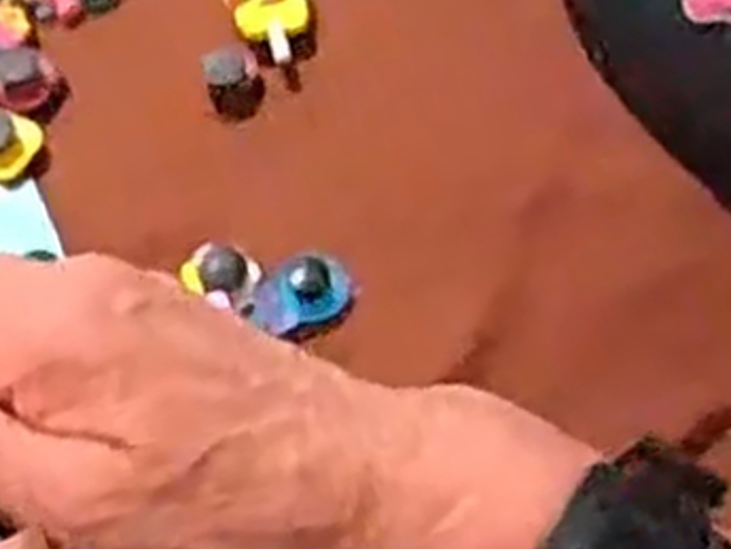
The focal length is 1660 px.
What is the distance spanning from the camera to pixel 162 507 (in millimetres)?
325

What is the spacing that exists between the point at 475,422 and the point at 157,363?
0.071 meters

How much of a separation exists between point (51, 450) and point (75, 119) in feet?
0.448

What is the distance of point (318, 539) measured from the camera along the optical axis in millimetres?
335

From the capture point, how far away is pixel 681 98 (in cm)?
42.3

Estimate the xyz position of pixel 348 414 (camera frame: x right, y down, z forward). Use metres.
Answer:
(-0.003, 0.029, 0.347)

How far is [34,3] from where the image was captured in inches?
17.83

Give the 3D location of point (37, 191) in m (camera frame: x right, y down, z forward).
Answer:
(-0.084, -0.021, 0.431)

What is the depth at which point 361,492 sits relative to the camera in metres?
0.336

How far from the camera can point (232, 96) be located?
17.54 inches

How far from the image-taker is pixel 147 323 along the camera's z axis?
0.337 metres

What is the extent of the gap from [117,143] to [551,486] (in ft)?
0.525

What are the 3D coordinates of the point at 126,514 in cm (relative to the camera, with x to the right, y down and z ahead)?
(-4.6, 4.6, 32.3)

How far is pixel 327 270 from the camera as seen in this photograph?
41.9 cm

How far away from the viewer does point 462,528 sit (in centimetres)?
33.3
